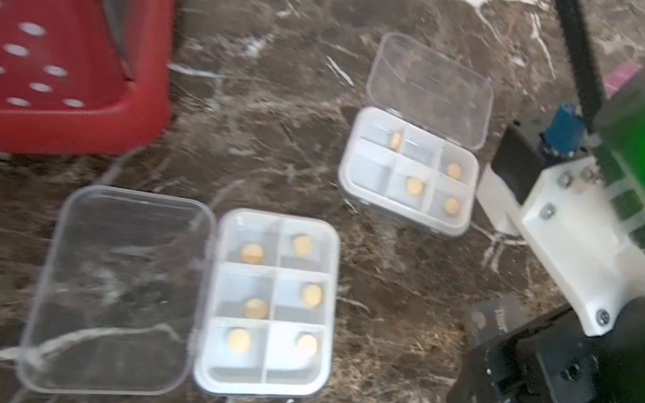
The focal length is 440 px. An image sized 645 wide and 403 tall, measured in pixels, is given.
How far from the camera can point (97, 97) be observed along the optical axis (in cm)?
24.9

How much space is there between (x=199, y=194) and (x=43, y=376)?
4.36 inches

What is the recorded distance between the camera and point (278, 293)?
9.88 inches

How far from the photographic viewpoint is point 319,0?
36.1cm

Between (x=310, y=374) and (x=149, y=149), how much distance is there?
15.6 centimetres

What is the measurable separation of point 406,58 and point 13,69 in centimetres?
23.5

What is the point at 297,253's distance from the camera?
0.269 meters

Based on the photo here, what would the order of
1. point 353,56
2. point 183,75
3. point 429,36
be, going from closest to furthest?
point 183,75, point 353,56, point 429,36

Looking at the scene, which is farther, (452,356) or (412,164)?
(412,164)

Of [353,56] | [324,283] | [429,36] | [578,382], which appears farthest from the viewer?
[429,36]

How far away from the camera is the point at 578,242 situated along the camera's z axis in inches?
5.83

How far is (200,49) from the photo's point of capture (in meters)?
0.325

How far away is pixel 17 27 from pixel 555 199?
0.212 meters

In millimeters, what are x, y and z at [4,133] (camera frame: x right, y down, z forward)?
(-146, -29, 257)

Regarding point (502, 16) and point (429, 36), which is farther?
point (502, 16)

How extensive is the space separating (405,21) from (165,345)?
0.286m

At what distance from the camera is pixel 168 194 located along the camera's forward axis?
285 millimetres

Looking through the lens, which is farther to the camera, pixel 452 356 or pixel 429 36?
pixel 429 36

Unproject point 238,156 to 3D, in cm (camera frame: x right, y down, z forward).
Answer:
(-4.9, -2.6, 30.0)

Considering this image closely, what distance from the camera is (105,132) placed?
0.262 m

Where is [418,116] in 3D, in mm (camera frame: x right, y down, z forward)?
(75, -61, 333)

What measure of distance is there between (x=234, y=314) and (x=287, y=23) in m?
0.206

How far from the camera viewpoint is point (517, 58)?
1.249 feet
